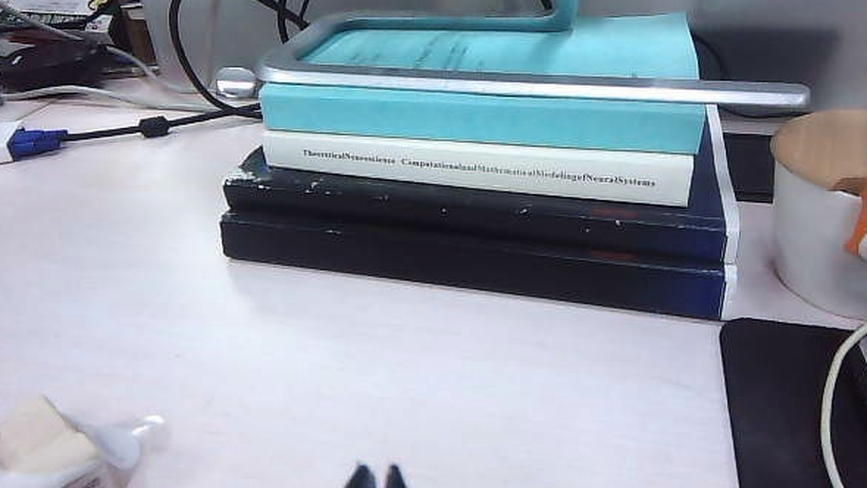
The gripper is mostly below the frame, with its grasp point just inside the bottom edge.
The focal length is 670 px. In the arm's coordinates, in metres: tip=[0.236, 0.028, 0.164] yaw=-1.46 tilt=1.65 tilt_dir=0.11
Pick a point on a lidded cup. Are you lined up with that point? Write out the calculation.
Lidded cup: pixel (842, 213)
Going straight down, the gripper lands: below the image
Error right in the image ~ 0.184 m
Error up in the image ~ 0.212 m
Image right, in the arm's axes = (cos(yaw), sin(yaw)) = (cos(-1.46), sin(-1.46)) = (0.111, -0.994)
Image up, in the arm's axes = (-sin(yaw), cos(yaw)) = (0.994, 0.111)
Move = error right * image right + error up * image up = 0.184 * (0.111, -0.994) + 0.212 * (0.994, 0.111) = (0.231, -0.159) m
Goal = tip + move = (0.236, 0.028) + (0.231, -0.159) = (0.467, -0.131) m
Distance to move = sqrt(0.231**2 + (-0.159)**2) = 0.280 m
Lined up (within 0.02 m)? 0.280 >= 0.02, so no
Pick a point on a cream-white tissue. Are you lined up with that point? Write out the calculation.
Cream-white tissue: pixel (27, 431)
Going straight down, the gripper lands: below the image
Error right in the image ~ -0.161 m
Error up in the image ~ 0.123 m
Image right, in the arm's axes = (cos(yaw), sin(yaw)) = (cos(-1.46), sin(-1.46)) = (0.111, -0.994)
Image up, in the arm's axes = (-sin(yaw), cos(yaw)) = (0.994, 0.111)
Move = error right * image right + error up * image up = -0.161 * (0.111, -0.994) + 0.123 * (0.994, 0.111) = (0.104, 0.174) m
Goal = tip + move = (0.236, 0.028) + (0.104, 0.174) = (0.340, 0.202) m
Distance to move = sqrt(0.104**2 + 0.174**2) = 0.203 m
Lined up (within 0.02 m)? 0.203 >= 0.02, so no
